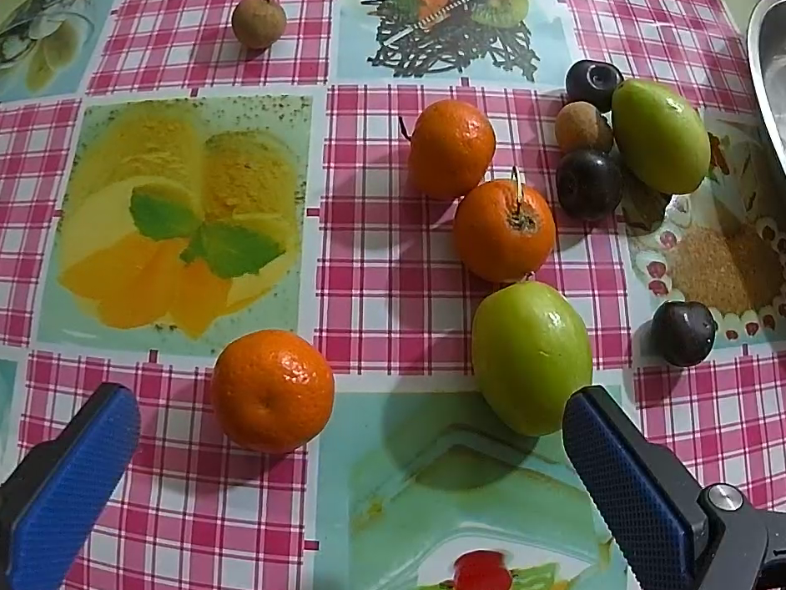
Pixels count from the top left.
If I poke the left side of the green fruit seen at (531, 343), as seen in the image, does it move closer to the small brown fruit seen at (257, 19)?
=> no
If the gripper is at the image centre, which way, right or left, must it move in the image to reach the orange seen at (271, 388)?
=> left
If a detector's box for the orange seen at (271, 388) landed squarely on the green fruit seen at (531, 343), is the box displaced to the left or right of where it belongs?
=> right
Turning the picture 90 degrees clockwise into portrait, which half would hold the small brown fruit seen at (257, 19), the top or bottom?
=> top
If you rotated this photo by 180 degrees, would the green fruit seen at (531, 343) be the higher of the two, compared with the small brown fruit seen at (257, 19)?
=> yes
If the image is revealed gradually from the bottom up, which of the small brown fruit seen at (257, 19) or the orange seen at (271, 388) appears last?
=> the small brown fruit
